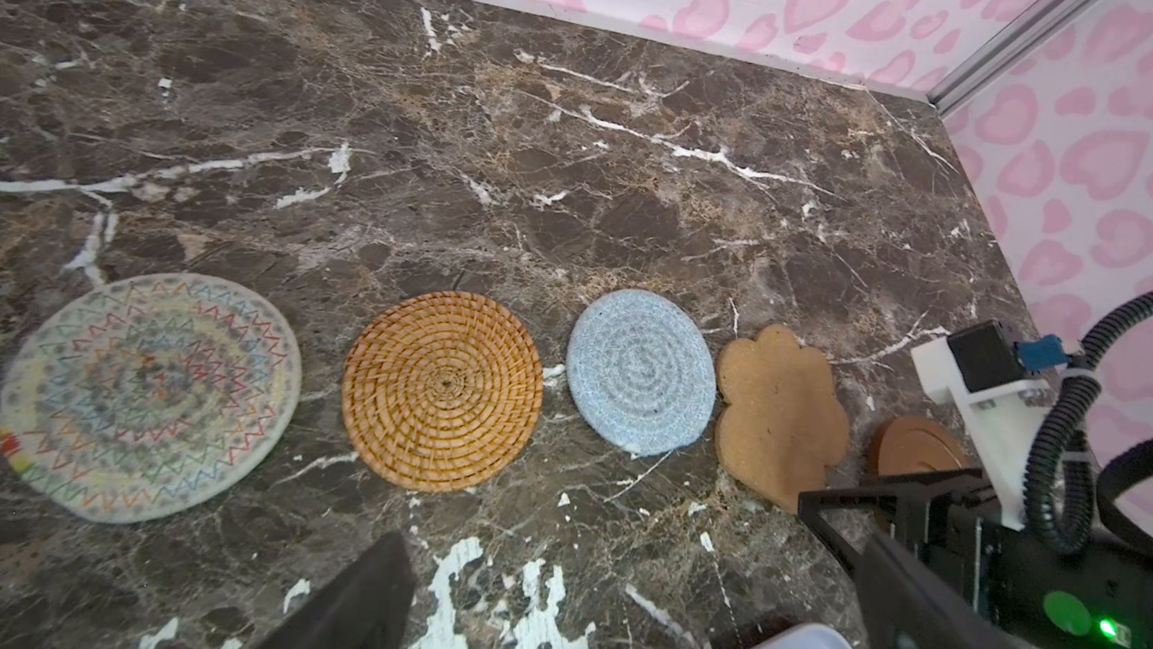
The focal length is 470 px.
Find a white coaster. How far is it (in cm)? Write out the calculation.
Position in the image: (150, 395)
Edge pixels: (90, 292), (208, 499)
Apparent size = √((208 − 90)² + (499 − 292)²) = 238 px
Actual size ≈ 10.7 cm
Distance = focal length × actual size / apparent size = 470 × 10.7 / 238 = 21.1 cm
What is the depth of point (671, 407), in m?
0.312
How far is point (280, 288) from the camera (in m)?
0.256
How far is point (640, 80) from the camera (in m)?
0.426
